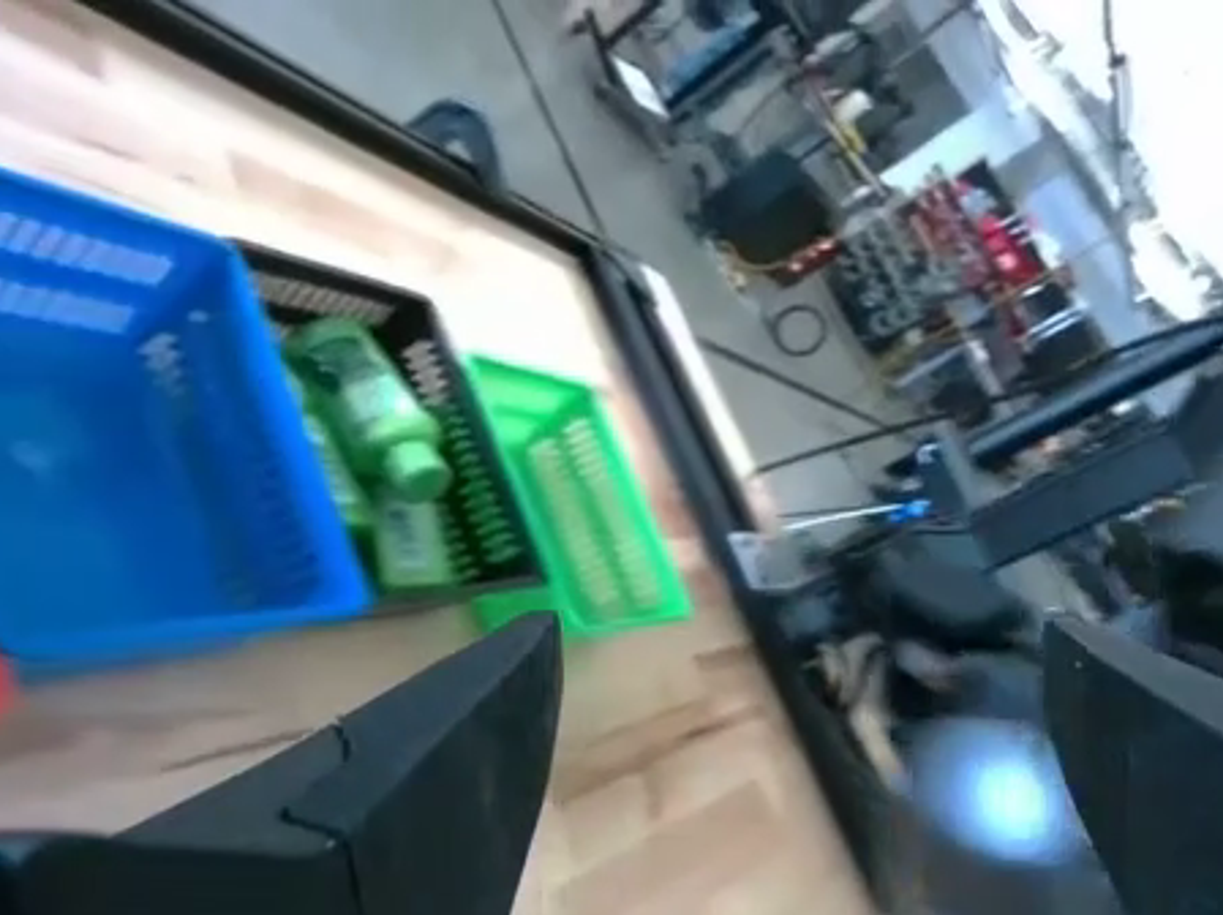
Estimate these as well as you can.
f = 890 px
Q: in the picture, is the bright green bottle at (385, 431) down or up relative to the black basket at (309, 290)?
A: down
Q: Is the bright green bottle narrow enough for a 60 mm grip? (Y/N)
A: Y
